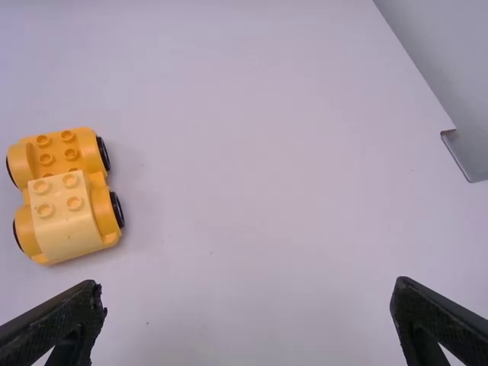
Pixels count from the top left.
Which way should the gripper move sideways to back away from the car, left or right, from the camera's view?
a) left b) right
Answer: b
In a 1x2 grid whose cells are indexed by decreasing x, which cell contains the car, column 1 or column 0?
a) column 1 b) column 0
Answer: a
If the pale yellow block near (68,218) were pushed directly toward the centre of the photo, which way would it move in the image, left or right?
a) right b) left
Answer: a
